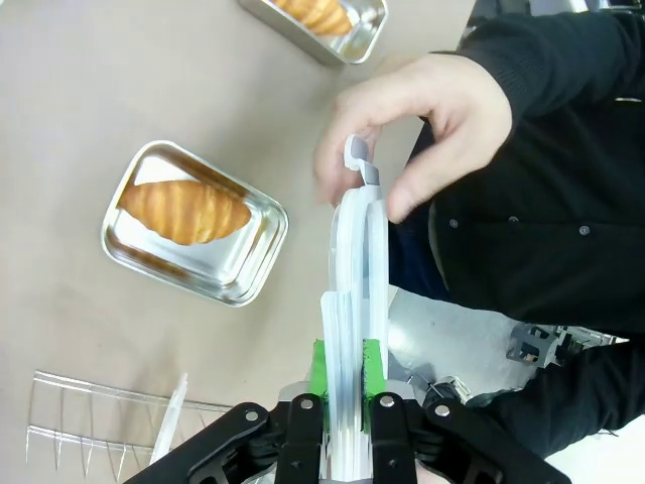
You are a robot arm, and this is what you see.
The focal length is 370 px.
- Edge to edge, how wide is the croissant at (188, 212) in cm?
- about 6.7 cm
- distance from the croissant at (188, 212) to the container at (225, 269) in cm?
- about 10.4 cm
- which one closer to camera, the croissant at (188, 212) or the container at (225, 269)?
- the croissant
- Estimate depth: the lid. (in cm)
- about 14.0 cm
